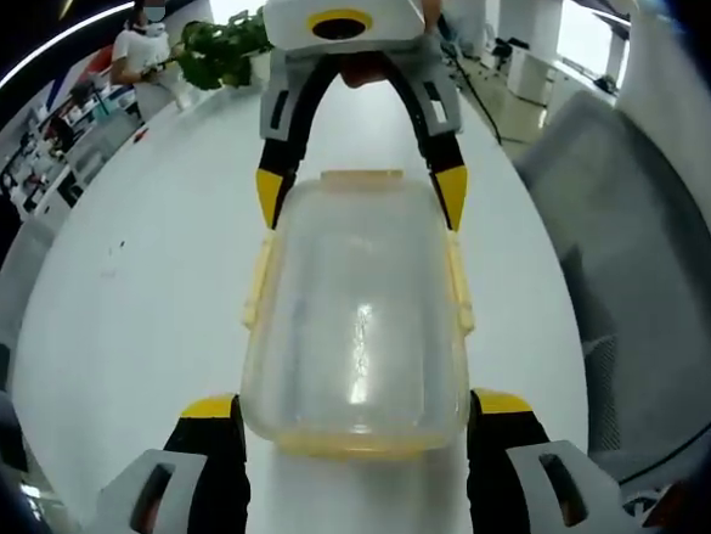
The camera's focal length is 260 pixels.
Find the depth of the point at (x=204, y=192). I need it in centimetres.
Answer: about 31.8 centimetres
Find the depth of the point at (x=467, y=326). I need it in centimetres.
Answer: about 11.3 centimetres
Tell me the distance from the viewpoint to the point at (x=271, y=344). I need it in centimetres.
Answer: about 11.4 centimetres
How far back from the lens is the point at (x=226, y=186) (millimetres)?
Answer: about 317 millimetres
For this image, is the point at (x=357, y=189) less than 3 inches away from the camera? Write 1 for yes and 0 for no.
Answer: 0
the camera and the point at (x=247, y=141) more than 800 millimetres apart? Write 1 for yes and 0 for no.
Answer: 0
